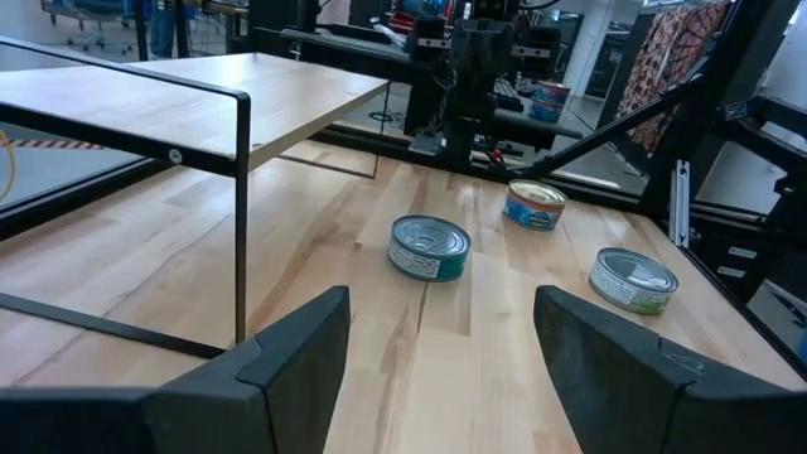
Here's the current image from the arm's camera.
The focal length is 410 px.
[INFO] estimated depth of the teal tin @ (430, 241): 42.2 centimetres
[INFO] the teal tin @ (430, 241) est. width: 8.1 centimetres
